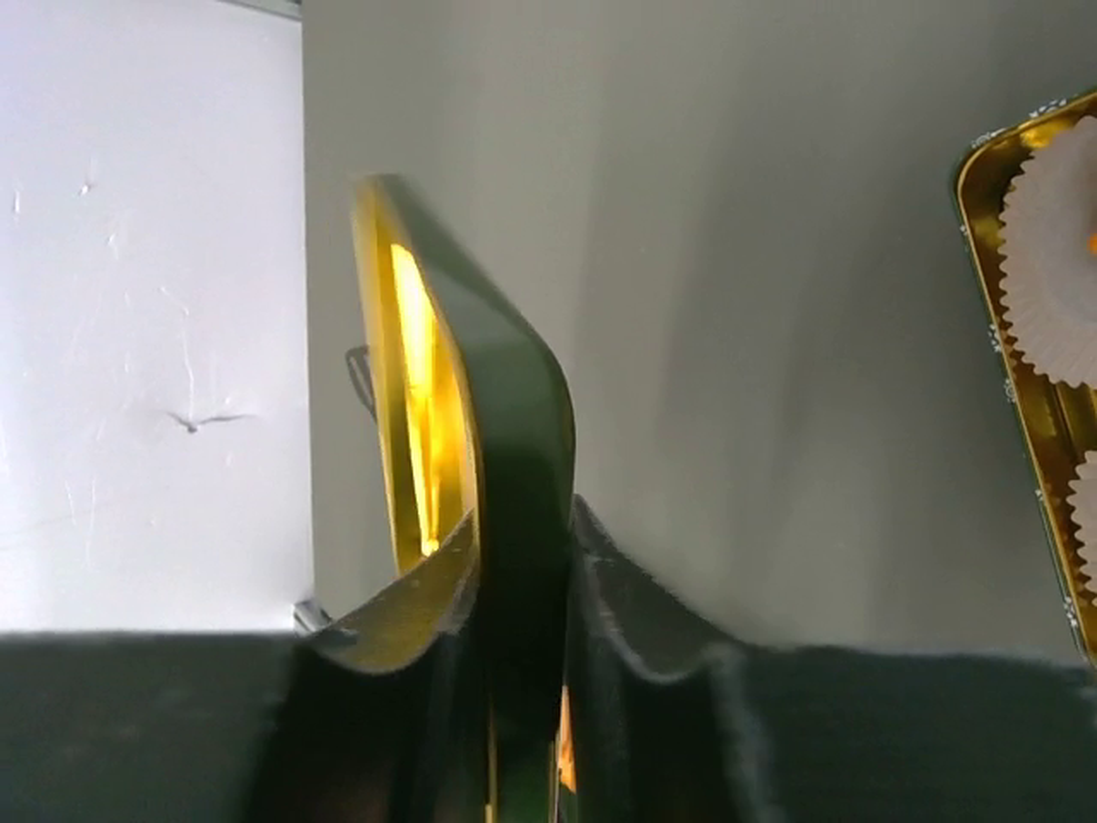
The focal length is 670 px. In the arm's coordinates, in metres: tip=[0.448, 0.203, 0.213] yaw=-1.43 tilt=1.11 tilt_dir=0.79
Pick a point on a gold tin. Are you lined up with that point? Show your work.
Gold tin: at (1056, 415)
Going straight down, the gripper lands at: (898, 443)
Offset right in the image ~ 0.060 m
Offset up in the image ~ 0.017 m
Image right, in the arm's axes = (cos(yaw), sin(yaw)) = (cos(-1.43), sin(-1.43)) = (0.140, -0.990)
Image up, in the arm's axes = (-sin(yaw), cos(yaw)) = (0.990, 0.140)
Move = offset right * image right + offset up * image up = 0.060 * (0.140, -0.990) + 0.017 * (0.990, 0.140) = (0.025, -0.057) m
Target = tip + move = (0.448, 0.203) + (0.025, -0.057) = (0.473, 0.146) m
Length of the move = sqrt(0.025**2 + (-0.057)**2) = 0.062 m
Lined up (within 0.02 m)? 0.062 >= 0.02, so no
